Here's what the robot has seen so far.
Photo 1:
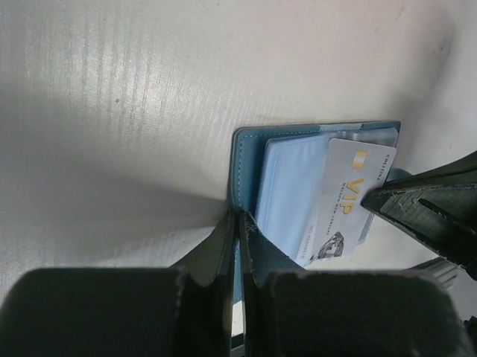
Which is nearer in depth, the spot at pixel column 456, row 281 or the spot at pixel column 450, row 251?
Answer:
the spot at pixel column 450, row 251
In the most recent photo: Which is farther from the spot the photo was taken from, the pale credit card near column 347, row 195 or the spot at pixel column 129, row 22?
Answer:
the pale credit card near column 347, row 195
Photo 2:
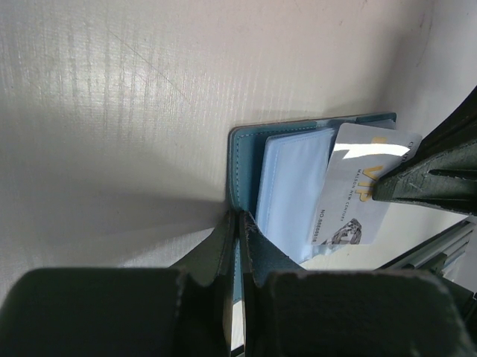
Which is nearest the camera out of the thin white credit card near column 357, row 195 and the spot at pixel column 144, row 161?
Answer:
the spot at pixel column 144, row 161
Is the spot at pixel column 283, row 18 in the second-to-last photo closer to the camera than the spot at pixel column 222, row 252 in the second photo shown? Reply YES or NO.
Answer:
NO
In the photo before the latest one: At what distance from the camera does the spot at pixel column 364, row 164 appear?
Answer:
0.190 metres
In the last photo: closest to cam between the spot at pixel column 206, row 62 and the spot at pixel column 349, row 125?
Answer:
the spot at pixel column 206, row 62
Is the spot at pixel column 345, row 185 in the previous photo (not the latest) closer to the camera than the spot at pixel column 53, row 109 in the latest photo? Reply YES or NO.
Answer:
NO
